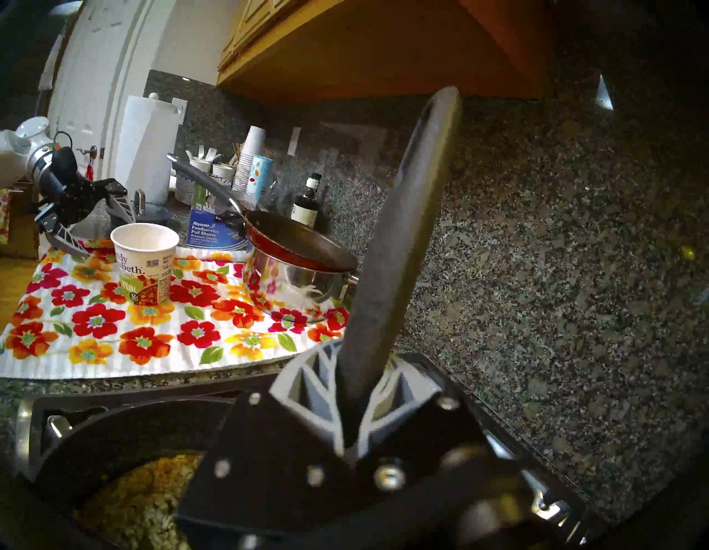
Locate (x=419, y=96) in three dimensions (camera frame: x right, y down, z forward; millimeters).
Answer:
(148, -376, 540)

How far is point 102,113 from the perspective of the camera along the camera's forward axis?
41.45 inches

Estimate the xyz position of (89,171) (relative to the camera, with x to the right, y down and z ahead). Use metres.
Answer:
(-1.360, -0.529, 1.142)

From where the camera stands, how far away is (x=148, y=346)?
288 mm

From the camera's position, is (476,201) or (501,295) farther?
(476,201)

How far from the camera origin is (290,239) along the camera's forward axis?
1.715 ft

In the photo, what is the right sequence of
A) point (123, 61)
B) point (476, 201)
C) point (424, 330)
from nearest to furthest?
point (476, 201) → point (424, 330) → point (123, 61)

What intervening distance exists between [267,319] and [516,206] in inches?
16.45

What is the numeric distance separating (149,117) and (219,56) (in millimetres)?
839

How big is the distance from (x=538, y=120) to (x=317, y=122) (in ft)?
2.405

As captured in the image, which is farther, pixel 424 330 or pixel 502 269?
pixel 424 330

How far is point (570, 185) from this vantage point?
31.9 cm

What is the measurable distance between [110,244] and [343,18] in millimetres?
534

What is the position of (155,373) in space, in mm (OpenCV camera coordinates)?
(-201, 105, 253)

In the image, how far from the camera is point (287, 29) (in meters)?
0.426

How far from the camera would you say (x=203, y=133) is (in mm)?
1208

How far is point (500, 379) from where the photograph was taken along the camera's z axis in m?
0.383

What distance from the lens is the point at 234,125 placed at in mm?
1265

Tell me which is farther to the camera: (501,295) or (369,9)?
(501,295)

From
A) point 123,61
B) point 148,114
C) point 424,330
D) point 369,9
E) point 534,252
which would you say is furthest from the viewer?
point 123,61

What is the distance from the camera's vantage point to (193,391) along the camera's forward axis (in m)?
0.239

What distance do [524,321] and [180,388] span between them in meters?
0.431

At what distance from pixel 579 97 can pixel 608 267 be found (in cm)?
23.9
